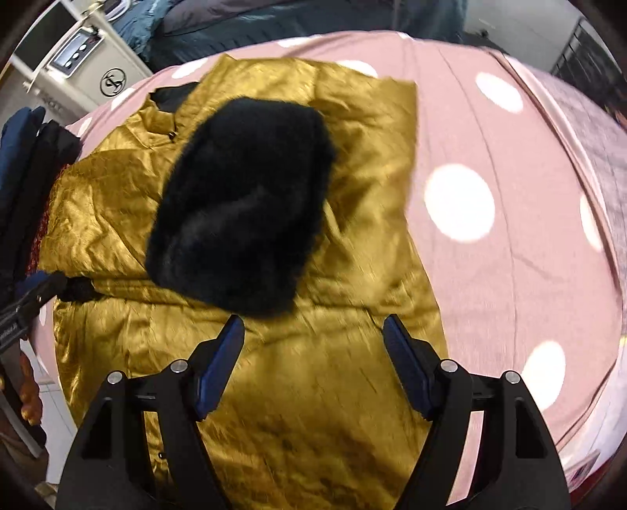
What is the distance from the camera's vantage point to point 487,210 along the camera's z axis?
0.550 feet

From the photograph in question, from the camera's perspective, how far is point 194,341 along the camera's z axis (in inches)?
7.17

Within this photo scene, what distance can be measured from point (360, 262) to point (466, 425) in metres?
0.124

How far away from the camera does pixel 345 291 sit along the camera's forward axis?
166 millimetres

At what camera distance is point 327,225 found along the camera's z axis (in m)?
0.169

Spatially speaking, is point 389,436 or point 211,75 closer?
point 389,436

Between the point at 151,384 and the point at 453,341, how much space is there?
195 mm

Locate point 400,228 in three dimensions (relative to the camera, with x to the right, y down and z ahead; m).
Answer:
(0.067, -0.027, 0.168)

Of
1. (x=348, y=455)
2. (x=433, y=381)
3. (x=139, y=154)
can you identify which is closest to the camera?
(x=433, y=381)

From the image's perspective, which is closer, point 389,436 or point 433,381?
point 433,381

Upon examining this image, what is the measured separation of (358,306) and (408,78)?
269 millimetres

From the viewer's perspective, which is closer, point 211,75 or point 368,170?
point 368,170

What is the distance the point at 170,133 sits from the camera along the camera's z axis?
0.758 ft

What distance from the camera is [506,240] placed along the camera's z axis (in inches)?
6.29

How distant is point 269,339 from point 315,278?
0.058 meters

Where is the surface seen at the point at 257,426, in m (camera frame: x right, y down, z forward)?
(-0.043, 0.130, 0.157)

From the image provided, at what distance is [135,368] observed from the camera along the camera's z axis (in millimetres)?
180

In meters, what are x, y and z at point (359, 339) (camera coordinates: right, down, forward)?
(0.035, 0.054, 0.165)

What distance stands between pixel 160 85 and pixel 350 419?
0.552 metres

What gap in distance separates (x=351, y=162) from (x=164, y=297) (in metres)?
0.199

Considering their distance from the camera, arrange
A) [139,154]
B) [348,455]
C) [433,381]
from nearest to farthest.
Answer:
[433,381], [348,455], [139,154]

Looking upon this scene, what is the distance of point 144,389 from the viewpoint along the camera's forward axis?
6.1 centimetres

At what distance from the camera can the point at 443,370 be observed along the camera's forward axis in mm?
71
